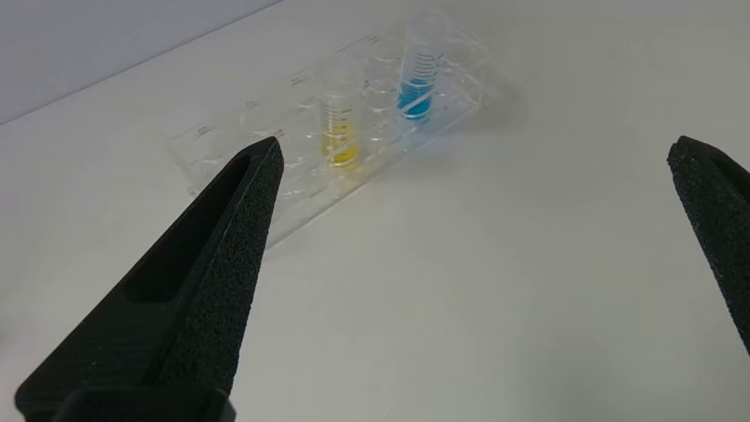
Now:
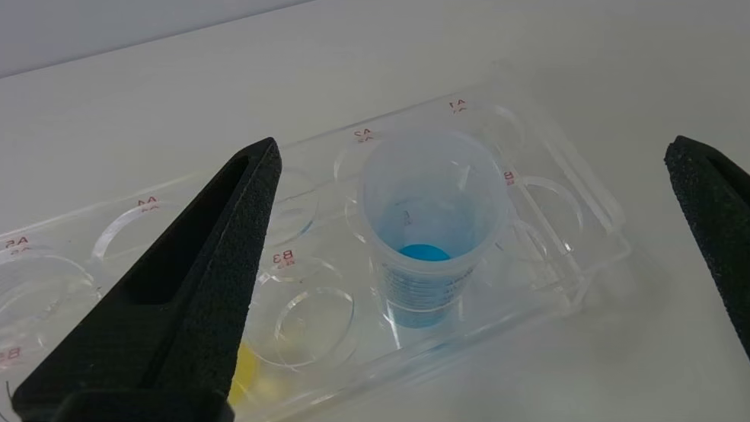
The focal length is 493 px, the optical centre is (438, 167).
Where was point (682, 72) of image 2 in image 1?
[506, 3]
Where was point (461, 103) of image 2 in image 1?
[396, 39]
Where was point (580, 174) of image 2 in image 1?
[468, 59]
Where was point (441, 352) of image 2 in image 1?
[428, 141]
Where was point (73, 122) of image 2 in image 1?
[170, 93]
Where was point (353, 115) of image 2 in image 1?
[339, 56]
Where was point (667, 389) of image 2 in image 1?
[528, 130]
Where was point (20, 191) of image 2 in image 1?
[163, 132]
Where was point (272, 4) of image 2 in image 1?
[259, 7]
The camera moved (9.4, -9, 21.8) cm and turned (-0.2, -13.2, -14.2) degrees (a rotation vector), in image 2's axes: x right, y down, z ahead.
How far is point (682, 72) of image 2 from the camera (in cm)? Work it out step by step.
Same point in image 1: (506, 3)
Lens distortion: small
With the camera's turn undone = (506, 3) rotated by (0.2, 13.2, 14.2) degrees = (669, 27)
Disparity in y = 27 - 72 = -45 px
Pixels from centre = 27 - 167 = -140 px
Depth = (focal length * move down - pixels from centre * move ahead) / disparity = (493 * (-9) - (-140) * 21.8) / (-45) = (-4437 - (-3052)) / (-45) = -1385 / (-45) = 30.8 cm
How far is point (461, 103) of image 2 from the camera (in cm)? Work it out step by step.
Same point in image 1: (396, 39)
Lens distortion: small
With the camera's turn undone = (396, 39) rotated by (0.2, 13.2, 14.2) degrees = (543, 43)
Disparity in x = 543 - 461 = 82 px
Pixels from centre = 543 - 438 = 105 px
Depth = (focal length * move right - pixels from centre * move ahead) / disparity = (493 * 9.4 - 105 * 21.8) / 82 = (4634.2 - 2289) / 82 = 2345.2 / 82 = 28.6 cm
